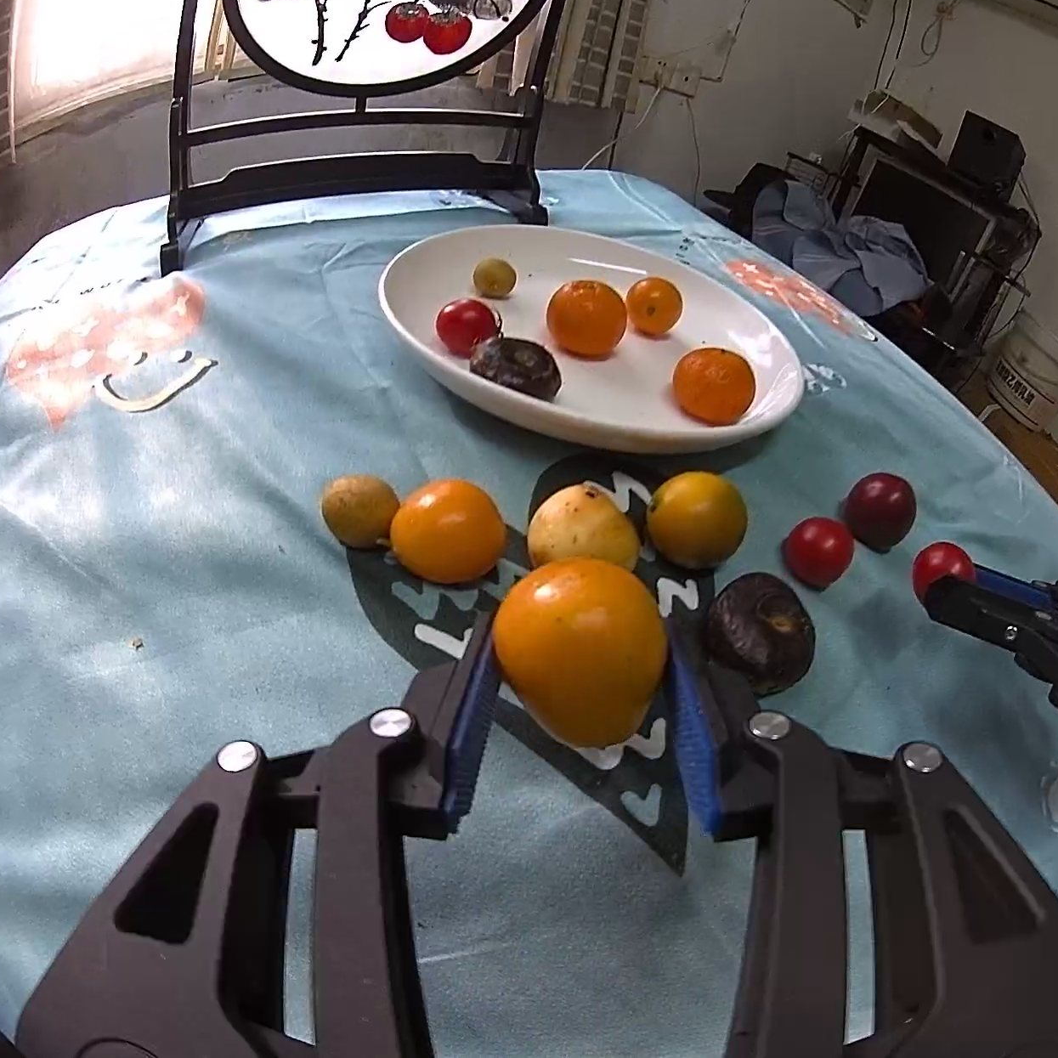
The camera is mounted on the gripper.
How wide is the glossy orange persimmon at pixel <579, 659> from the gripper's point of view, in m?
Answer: Around 0.036 m, I'd say.
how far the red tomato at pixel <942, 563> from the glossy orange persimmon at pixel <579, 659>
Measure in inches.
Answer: Somewhere around 6.0 in.
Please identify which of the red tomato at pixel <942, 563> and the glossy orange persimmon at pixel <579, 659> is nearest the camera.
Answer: Pretty sure it's the glossy orange persimmon.
